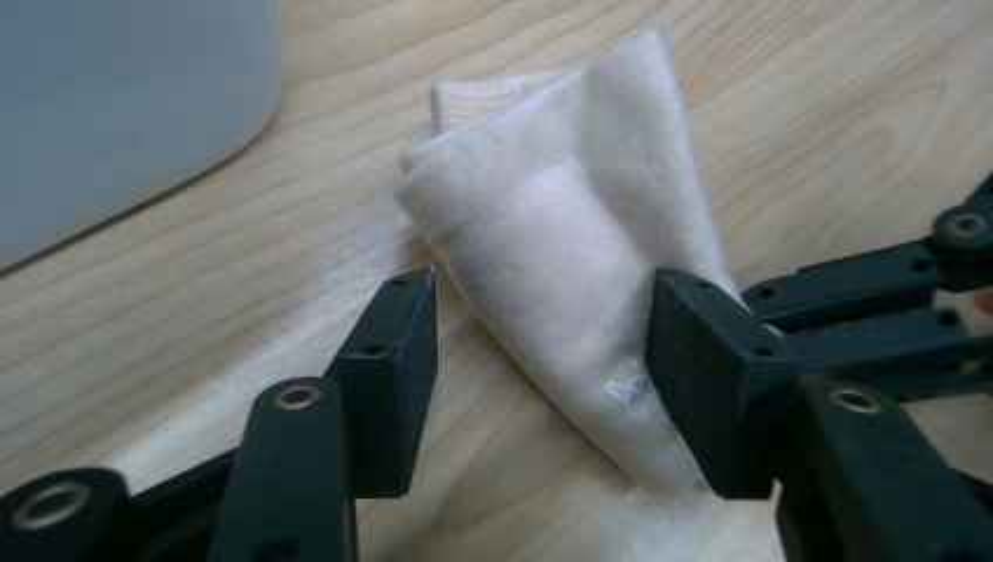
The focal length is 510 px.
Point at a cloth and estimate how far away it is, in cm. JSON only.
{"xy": [553, 197], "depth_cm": 8.8}
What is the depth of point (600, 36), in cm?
17.5
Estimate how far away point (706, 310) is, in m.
0.076
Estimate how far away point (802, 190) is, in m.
0.160
